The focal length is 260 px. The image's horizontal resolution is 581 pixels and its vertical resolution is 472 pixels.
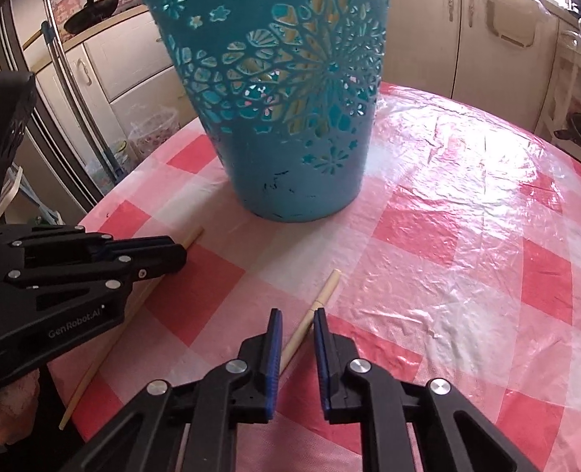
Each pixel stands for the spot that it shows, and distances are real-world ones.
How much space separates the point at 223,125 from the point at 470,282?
0.528 feet

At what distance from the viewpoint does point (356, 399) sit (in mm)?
65

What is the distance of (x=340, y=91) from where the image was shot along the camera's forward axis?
0.103 metres

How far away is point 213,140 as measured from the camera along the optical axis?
0.138 meters

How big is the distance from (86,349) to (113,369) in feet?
0.111

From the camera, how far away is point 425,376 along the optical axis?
98mm

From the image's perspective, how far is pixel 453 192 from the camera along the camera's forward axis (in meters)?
0.169

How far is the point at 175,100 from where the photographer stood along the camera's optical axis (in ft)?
3.409

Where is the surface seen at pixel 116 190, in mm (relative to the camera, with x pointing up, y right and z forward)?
(53, -189, 231)

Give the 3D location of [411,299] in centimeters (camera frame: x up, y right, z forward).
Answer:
(-3.4, 6.5, 12.5)

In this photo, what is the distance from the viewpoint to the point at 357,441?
0.085 m

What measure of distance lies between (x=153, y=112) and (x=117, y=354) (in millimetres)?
1095

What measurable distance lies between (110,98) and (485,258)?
1243 millimetres

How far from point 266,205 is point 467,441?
0.516 ft

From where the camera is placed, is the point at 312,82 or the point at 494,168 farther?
the point at 494,168

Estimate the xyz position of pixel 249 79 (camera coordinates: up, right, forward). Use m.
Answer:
(0.065, -0.017, 0.091)

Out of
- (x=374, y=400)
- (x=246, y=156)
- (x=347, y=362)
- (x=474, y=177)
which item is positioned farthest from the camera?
(x=474, y=177)

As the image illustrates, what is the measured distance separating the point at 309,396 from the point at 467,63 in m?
1.081

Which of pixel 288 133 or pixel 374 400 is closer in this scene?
pixel 374 400

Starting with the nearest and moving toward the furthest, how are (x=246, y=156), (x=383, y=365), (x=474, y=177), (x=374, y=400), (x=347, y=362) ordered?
1. (x=374, y=400)
2. (x=347, y=362)
3. (x=383, y=365)
4. (x=246, y=156)
5. (x=474, y=177)

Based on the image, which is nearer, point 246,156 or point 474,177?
point 246,156

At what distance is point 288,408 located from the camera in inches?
3.94

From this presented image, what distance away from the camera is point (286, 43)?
7.8cm
